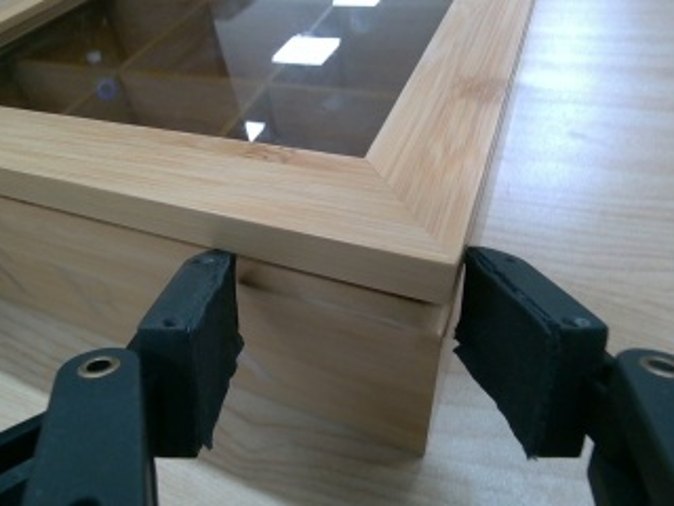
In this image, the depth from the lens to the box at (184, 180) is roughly 91 mm.
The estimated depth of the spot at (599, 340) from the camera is 69 mm.
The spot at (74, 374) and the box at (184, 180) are 44 mm apart.
